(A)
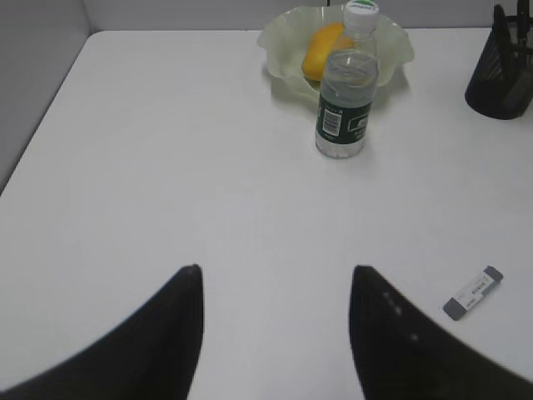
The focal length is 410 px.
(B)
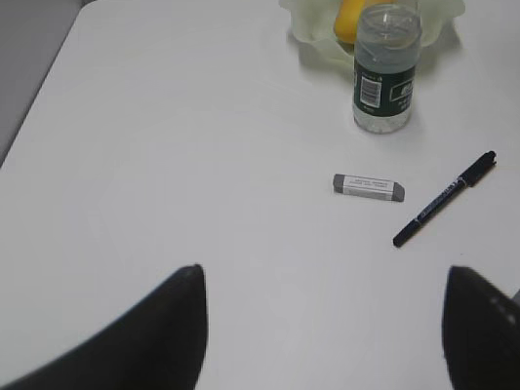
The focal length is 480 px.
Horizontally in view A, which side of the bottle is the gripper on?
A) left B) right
A

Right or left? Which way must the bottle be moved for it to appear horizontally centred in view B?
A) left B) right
A

